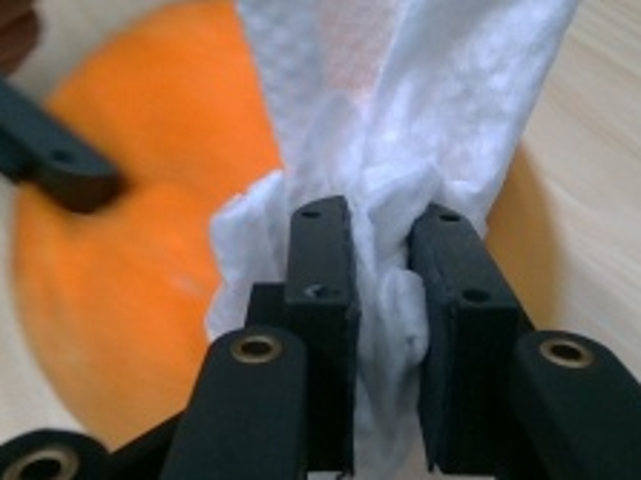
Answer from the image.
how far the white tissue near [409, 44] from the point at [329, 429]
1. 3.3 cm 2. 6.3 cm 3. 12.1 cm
2.
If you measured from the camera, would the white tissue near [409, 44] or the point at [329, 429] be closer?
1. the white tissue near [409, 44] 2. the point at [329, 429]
2.
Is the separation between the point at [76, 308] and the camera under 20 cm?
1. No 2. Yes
2.
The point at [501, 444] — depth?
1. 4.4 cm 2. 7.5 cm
2.
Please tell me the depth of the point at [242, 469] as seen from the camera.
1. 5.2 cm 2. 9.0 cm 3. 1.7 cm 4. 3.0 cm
1.
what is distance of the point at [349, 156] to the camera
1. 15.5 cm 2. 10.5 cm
2.
